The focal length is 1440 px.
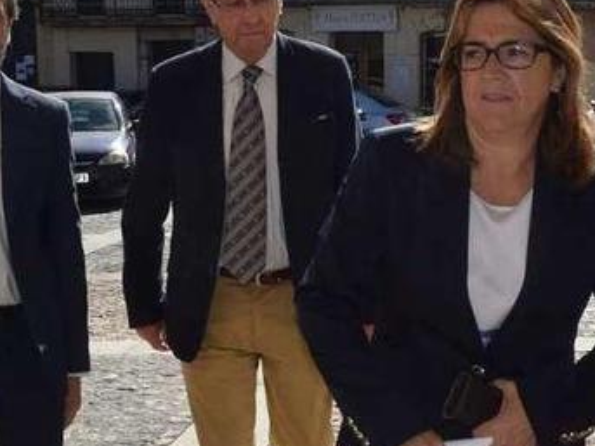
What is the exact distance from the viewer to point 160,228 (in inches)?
172

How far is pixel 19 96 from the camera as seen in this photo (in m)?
3.85

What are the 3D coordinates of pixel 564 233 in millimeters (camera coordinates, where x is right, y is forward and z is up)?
(525, 2805, -20)

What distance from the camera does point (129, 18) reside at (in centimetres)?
4262

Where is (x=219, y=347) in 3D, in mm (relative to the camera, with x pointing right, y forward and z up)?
(-231, 4326, -373)

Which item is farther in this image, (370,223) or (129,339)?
(129,339)

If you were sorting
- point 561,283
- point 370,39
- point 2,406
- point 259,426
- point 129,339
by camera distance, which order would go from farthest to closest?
point 370,39
point 129,339
point 259,426
point 2,406
point 561,283

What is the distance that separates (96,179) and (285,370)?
14513mm

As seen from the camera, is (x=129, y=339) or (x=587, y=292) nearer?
(x=587, y=292)

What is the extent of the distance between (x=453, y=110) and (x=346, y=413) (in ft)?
2.09

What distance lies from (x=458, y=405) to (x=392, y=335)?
0.24 m

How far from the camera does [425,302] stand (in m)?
2.79

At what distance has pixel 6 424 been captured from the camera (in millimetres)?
3702

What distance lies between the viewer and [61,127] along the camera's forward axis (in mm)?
3901

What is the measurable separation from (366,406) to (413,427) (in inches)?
4.4

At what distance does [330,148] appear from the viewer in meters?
4.34

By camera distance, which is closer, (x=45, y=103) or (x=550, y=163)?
(x=550, y=163)

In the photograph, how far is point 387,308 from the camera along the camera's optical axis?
9.42ft

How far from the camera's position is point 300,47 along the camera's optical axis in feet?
14.5

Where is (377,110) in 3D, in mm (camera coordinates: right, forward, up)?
(1352, 24448, 1904)

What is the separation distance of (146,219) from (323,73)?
2.26 feet

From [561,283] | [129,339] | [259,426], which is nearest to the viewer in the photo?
[561,283]

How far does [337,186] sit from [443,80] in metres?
1.47
